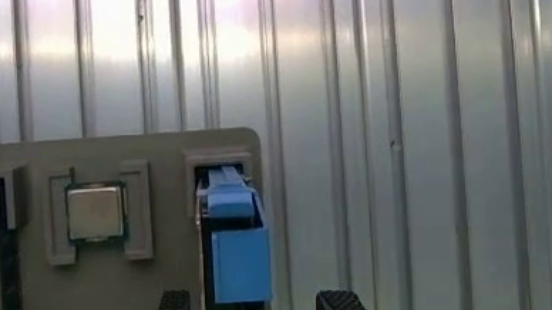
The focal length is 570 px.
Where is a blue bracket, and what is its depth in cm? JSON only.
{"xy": [242, 273], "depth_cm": 20.4}
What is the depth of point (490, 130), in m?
0.372
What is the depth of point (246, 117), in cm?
36.6
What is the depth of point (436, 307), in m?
0.367
